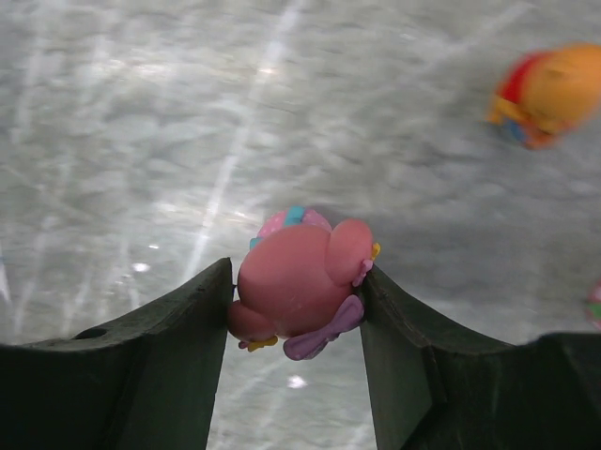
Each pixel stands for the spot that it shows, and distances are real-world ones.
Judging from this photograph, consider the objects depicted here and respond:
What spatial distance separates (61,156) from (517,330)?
24.7 centimetres

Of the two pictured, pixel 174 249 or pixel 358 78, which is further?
pixel 174 249

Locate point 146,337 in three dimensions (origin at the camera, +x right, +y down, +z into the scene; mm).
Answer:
(-32, 23, 72)

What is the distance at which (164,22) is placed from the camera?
162 mm

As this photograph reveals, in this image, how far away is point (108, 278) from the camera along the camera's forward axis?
0.662 ft

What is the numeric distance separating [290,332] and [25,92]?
17.4 cm

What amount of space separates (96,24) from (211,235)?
0.11 m

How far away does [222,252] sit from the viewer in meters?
0.19

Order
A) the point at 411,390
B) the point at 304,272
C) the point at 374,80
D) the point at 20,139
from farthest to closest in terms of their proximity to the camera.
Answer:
the point at 20,139
the point at 374,80
the point at 304,272
the point at 411,390

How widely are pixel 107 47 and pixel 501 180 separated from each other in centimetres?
19.0

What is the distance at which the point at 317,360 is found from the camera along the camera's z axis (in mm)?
201

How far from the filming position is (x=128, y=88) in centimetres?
17.2

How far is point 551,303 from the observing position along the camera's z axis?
17.8 cm

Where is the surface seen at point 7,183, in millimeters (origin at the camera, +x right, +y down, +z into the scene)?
(-158, -21, 192)

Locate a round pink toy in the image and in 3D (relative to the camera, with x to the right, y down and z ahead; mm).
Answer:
[300,272], at (-2, 16, 121)

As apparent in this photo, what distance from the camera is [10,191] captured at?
0.635 feet

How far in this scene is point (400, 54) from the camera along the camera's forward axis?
0.16m

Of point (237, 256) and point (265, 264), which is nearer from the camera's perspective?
point (265, 264)
